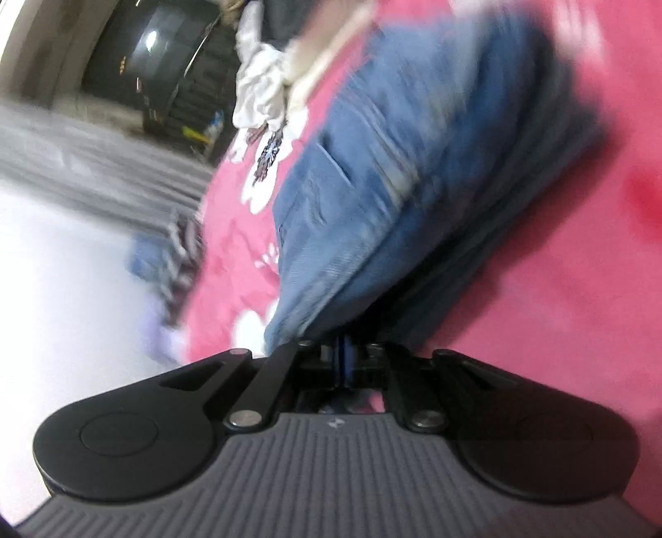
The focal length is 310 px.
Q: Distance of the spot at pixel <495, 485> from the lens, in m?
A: The depth is 0.037 m.
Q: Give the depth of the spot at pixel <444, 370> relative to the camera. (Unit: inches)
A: 3.0 in from the camera.
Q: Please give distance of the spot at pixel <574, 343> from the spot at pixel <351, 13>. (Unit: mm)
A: My estimate is 496 mm.
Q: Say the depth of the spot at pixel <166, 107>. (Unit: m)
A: The spot at pixel <166, 107> sits about 2.672 m away.
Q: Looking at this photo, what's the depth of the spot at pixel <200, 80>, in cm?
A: That's 262.8 cm.
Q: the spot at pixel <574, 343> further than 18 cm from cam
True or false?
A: false
